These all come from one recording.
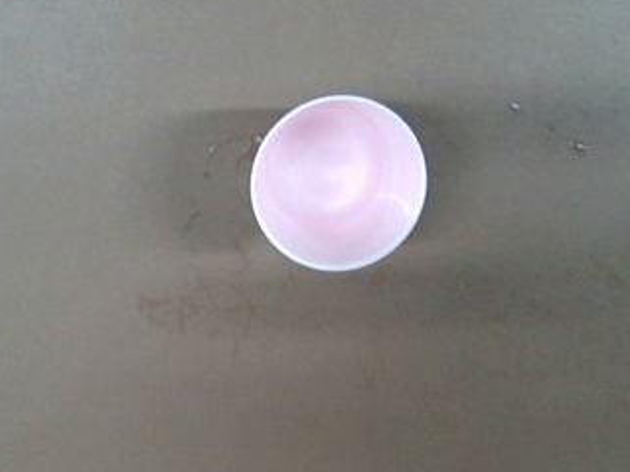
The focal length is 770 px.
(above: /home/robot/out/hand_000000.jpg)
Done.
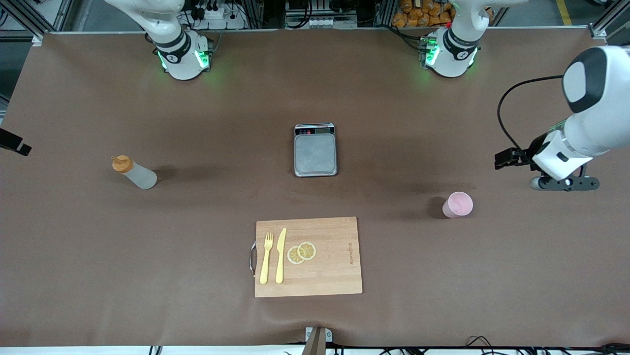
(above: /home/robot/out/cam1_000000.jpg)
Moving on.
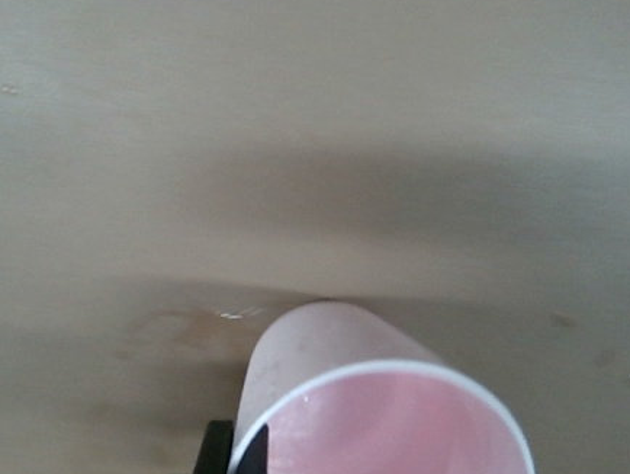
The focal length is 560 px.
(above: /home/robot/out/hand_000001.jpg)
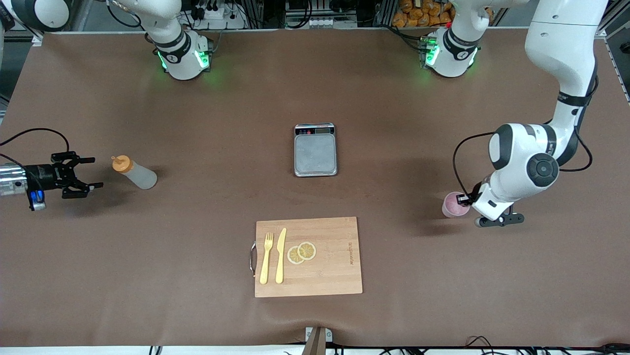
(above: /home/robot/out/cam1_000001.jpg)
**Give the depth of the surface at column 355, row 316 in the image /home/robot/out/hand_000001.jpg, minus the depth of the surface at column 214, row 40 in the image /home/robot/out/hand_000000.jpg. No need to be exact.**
-20 cm.

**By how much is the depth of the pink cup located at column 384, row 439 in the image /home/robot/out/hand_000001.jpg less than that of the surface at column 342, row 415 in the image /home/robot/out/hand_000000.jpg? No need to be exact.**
25 cm.

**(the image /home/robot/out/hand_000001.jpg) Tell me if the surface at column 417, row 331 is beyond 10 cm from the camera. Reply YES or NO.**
YES.

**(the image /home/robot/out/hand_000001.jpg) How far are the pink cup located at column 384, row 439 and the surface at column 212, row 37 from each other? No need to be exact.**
15 cm.

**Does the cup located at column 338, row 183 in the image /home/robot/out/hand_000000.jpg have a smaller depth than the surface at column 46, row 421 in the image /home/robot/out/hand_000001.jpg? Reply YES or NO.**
NO.

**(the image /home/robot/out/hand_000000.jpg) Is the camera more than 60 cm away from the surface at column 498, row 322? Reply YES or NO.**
NO.

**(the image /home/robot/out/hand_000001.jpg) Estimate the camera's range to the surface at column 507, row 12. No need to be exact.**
20 cm.

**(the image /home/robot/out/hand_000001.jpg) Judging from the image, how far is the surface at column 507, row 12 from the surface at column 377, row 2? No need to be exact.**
5 cm.

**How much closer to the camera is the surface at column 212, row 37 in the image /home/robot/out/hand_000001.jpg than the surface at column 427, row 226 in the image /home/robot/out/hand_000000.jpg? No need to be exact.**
24 cm.

